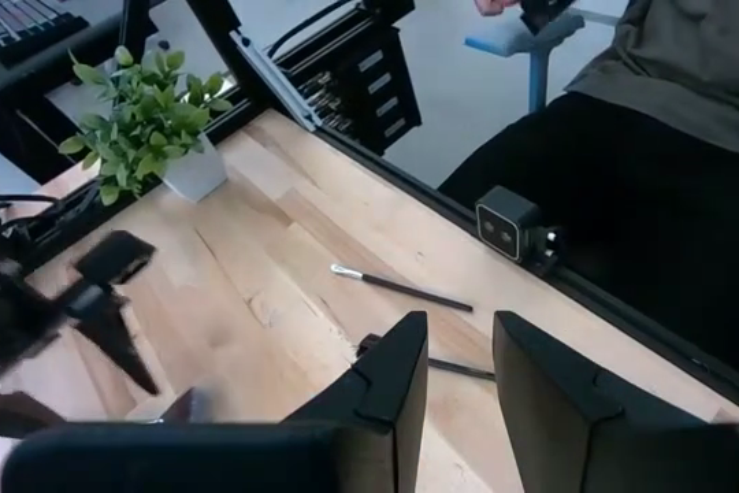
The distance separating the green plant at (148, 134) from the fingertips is 45 cm.
